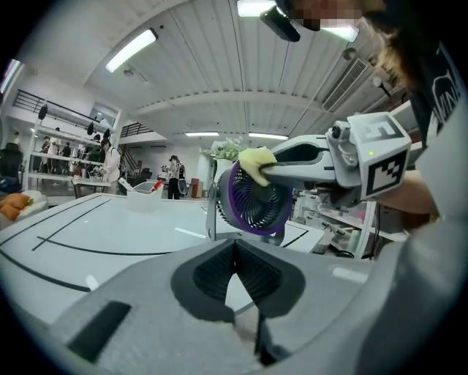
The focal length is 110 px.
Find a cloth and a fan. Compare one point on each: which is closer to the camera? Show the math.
Cloth: at (256, 162), depth ≈ 16.8 cm
Fan: at (256, 203), depth ≈ 20.0 cm
Compare the depths: 16.8 < 20.0
Closer: cloth
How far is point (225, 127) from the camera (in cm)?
367.8
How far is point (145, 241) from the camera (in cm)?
17.6
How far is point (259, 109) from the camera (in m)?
2.53
